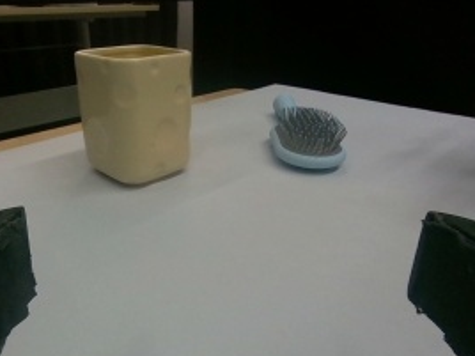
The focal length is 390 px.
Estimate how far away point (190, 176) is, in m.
0.376
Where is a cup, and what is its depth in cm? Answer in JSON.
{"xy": [133, 77], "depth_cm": 30.3}
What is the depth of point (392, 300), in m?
0.223
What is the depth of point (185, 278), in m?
0.239
